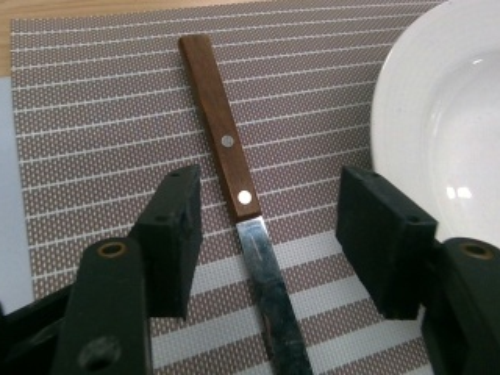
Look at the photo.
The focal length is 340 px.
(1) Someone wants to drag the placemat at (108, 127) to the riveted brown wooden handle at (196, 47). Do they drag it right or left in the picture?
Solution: right
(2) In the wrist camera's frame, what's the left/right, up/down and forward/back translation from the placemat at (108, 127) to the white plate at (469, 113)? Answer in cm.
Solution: 19.3 to the right, then 1.2 up, then 2.3 forward
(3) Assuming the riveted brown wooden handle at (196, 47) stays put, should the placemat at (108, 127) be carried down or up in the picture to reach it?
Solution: up
